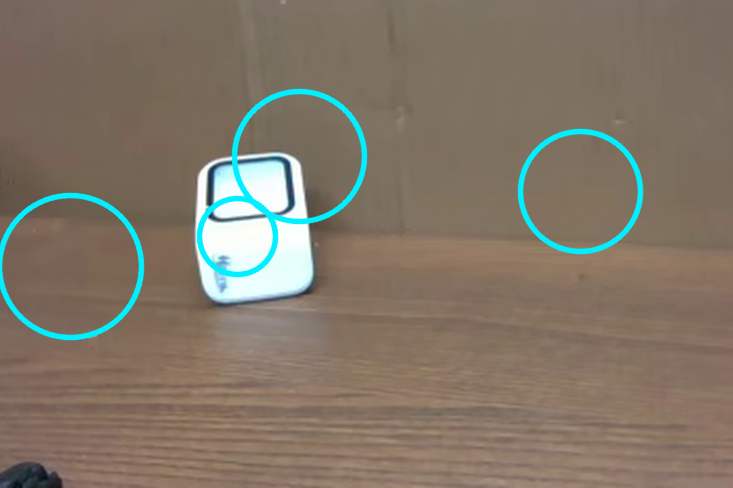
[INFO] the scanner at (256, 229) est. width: 9 centimeters.
